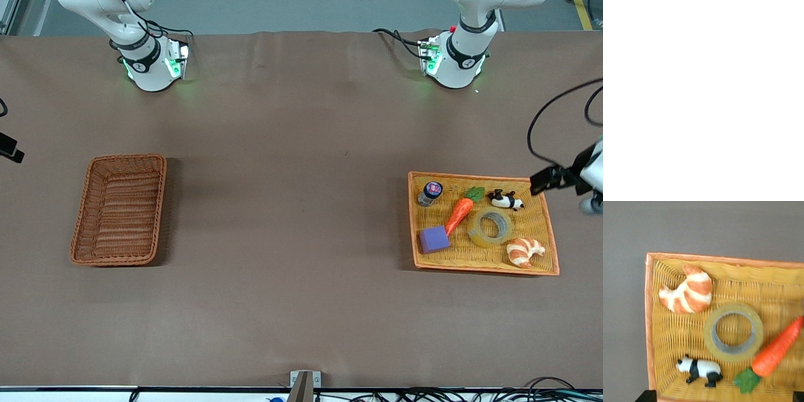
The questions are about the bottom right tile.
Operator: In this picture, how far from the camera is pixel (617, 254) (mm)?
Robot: 498 mm.
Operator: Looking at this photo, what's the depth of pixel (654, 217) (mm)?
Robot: 478 mm.
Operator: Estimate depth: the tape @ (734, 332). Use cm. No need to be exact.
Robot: 47 cm.
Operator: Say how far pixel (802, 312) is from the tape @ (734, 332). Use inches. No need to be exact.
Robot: 6 in.
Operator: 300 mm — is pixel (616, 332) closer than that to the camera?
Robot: Nope.
